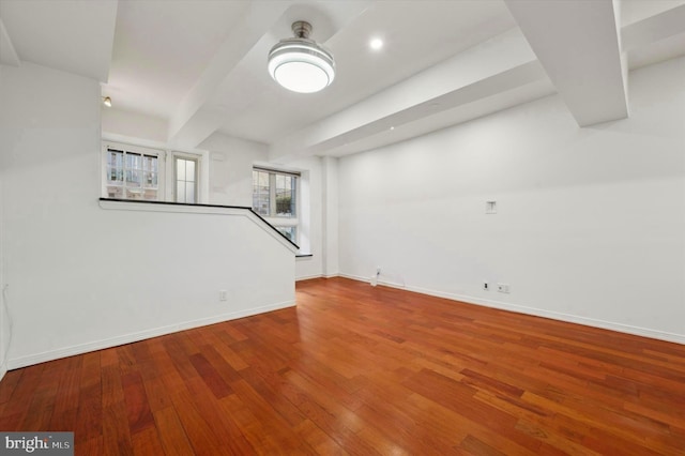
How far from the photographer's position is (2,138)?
2.23 meters

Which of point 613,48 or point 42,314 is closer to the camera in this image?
point 613,48

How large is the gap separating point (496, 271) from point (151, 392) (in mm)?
4245

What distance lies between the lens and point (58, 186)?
245 cm

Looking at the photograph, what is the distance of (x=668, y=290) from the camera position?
2.78m

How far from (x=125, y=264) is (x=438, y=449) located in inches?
124

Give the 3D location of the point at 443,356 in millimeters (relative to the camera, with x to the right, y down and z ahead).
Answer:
(927, 1182, 2438)

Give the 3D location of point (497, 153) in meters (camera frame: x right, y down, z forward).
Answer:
(2.33, -1.12, 4.01)

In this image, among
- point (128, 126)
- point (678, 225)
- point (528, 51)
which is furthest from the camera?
point (128, 126)

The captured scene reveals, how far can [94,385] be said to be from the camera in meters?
2.00

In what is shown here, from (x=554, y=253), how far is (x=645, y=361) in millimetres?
1404

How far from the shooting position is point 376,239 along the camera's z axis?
227 inches

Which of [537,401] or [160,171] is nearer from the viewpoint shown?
[537,401]

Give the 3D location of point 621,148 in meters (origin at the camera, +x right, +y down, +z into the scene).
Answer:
(3.14, -0.90, 3.00)

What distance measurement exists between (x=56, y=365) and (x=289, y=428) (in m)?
2.28

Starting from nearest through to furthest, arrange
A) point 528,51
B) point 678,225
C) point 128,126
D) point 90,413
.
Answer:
point 90,413
point 528,51
point 678,225
point 128,126

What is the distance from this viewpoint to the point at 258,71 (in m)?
2.59

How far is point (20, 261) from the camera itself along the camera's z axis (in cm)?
229

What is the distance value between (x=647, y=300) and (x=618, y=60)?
258 centimetres

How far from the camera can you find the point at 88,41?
83.4 inches

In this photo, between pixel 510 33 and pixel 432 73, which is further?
pixel 432 73

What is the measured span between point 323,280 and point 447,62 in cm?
464

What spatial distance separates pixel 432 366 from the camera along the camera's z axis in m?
2.27
